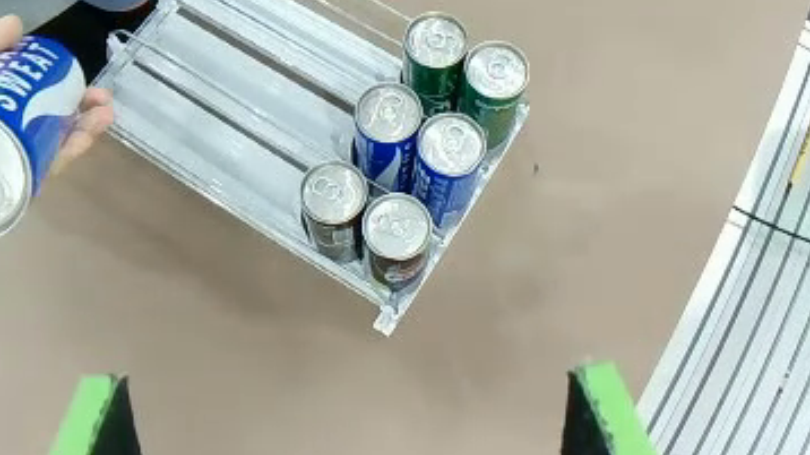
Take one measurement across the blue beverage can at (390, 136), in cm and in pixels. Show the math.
Actual size ≈ 4.4 cm
Endpoints: (356, 136), (415, 136)
Apparent size = 415 - 356 = 59 px
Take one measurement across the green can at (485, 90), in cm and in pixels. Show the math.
Actual size ≈ 4.4 cm
Endpoints: (464, 84), (518, 101)
Apparent size = √((518 - 464)² + (101 - 84)²) = 57 px
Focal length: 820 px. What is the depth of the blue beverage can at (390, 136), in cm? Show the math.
Depth = focal length × actual size / apparent size = 820 × 4.4 / 59 = 61.2 cm
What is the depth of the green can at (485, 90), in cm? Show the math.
Depth = focal length × actual size / apparent size = 820 × 4.4 / 57 = 63.3 cm
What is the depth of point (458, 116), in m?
0.61
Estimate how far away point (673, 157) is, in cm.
75.0
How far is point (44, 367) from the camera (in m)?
0.68
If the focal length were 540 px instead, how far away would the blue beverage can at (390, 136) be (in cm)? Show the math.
Depth = focal length × actual size / apparent size = 540 × 4.4 / 59 = 40.3 cm
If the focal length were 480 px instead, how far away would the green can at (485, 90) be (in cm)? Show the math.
Depth = focal length × actual size / apparent size = 480 × 4.4 / 57 = 37.1 cm
